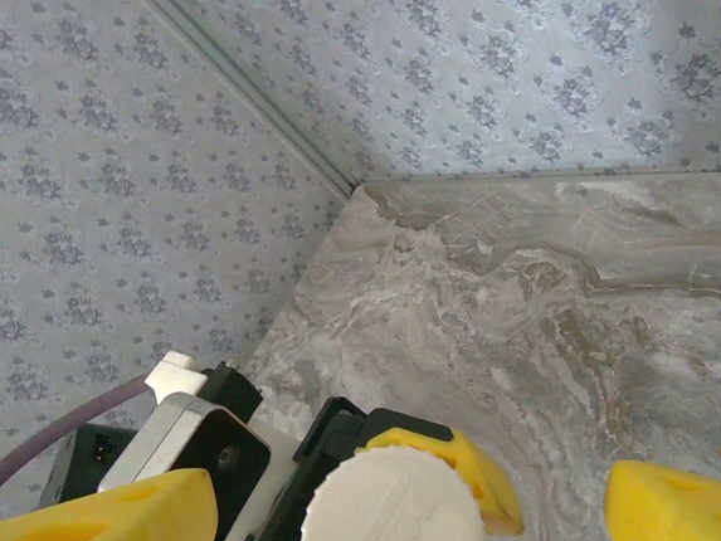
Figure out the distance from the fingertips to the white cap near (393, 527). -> 15 millimeters
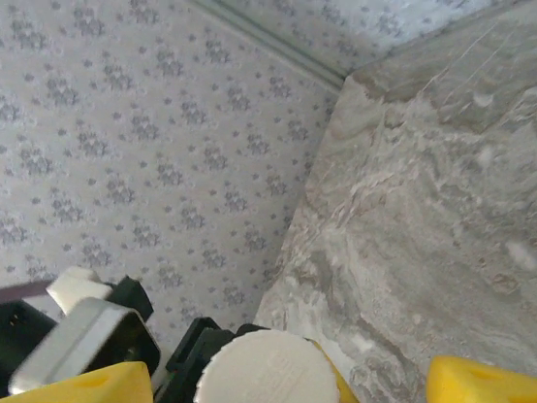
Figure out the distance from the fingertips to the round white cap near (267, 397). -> 18 millimeters
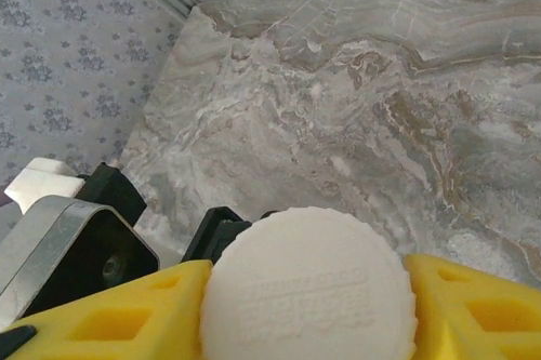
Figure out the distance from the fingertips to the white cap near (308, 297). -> 14 millimeters
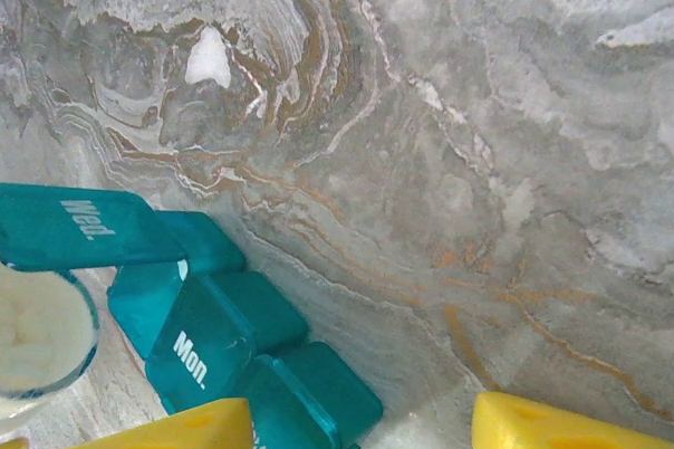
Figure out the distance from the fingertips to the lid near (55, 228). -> 77 millimeters
